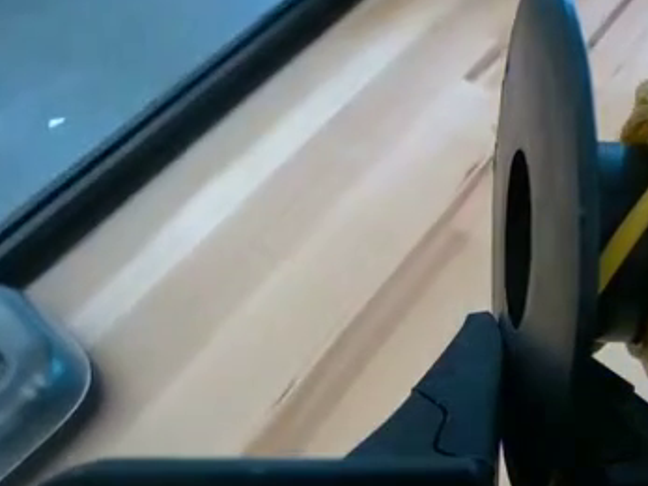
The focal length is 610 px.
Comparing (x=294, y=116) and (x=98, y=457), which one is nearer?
(x=98, y=457)

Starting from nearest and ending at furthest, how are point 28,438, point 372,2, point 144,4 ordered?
point 28,438 → point 372,2 → point 144,4

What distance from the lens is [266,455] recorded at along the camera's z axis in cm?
22.2

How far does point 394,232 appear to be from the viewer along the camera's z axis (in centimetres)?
26.7

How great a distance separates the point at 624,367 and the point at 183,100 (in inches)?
9.84

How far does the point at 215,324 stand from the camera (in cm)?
26.1

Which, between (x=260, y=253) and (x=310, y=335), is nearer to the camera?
(x=310, y=335)

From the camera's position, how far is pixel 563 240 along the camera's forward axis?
0.070 metres

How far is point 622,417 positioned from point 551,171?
0.032 m

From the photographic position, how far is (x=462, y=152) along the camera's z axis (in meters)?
0.285

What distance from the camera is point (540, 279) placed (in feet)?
0.258

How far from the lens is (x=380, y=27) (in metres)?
0.361

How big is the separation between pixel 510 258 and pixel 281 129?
23.4 cm

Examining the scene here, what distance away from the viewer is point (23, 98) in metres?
1.940

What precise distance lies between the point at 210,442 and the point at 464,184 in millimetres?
151

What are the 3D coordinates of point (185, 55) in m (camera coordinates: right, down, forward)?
(-0.403, -0.562, 1.902)

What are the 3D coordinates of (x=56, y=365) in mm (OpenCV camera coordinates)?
(-94, 44, 237)

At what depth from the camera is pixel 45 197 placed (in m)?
0.307

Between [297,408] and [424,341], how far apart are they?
5.4 centimetres

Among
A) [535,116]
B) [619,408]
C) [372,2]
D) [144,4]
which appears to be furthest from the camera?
[144,4]

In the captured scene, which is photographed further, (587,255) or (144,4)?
(144,4)

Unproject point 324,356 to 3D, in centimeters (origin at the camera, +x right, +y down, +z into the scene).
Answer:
(0.1, 4.4, 24.0)

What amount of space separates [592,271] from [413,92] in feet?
0.885
